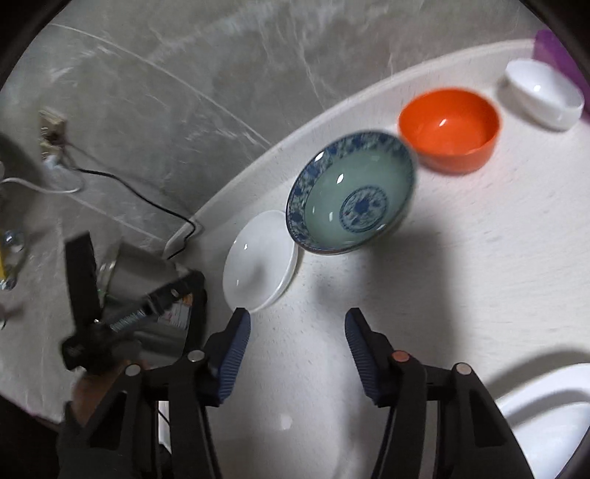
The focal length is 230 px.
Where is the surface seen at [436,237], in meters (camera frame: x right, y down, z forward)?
(0.129, -0.015, 0.168)

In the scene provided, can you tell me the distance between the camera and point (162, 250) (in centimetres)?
57.6

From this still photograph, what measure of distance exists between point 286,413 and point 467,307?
20.7cm

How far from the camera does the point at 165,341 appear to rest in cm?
30.2

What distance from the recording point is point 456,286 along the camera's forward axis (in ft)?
0.470

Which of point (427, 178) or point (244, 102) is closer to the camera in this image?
point (427, 178)

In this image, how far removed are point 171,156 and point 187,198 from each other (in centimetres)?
11.2

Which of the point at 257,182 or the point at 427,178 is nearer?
the point at 427,178

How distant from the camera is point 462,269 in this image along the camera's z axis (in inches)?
5.65

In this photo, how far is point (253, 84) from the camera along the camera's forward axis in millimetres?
234

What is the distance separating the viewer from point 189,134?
30.1 cm

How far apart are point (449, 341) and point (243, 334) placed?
152 millimetres

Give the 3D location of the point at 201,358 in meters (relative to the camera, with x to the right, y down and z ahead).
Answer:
(-0.034, 0.040, 0.074)

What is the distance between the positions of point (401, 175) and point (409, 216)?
0.042 meters

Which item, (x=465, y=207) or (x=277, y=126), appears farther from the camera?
(x=277, y=126)

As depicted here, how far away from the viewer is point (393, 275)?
0.617 feet

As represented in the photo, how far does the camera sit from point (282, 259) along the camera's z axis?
29.5 centimetres
